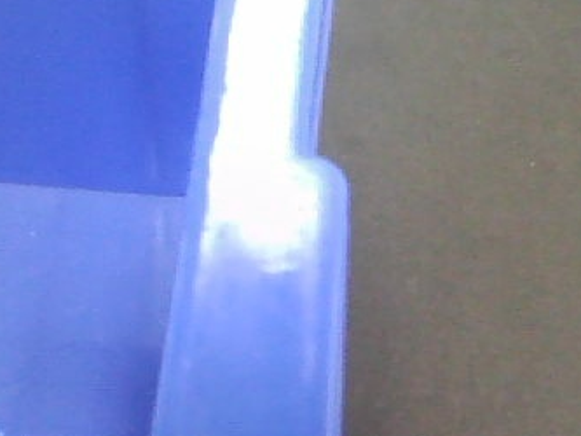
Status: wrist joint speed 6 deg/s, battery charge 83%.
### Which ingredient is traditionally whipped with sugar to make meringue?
Egg whites

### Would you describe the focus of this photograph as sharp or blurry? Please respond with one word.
Blurry

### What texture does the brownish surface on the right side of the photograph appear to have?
Fine, grainy speckling

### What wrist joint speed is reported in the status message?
The reported wrist joint speed is 6 deg/s.

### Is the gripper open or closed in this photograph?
No gripper is visible in the photograph, so its state cannot be determined.

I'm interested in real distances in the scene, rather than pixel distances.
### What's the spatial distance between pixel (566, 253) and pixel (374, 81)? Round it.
Just about 18 cm.

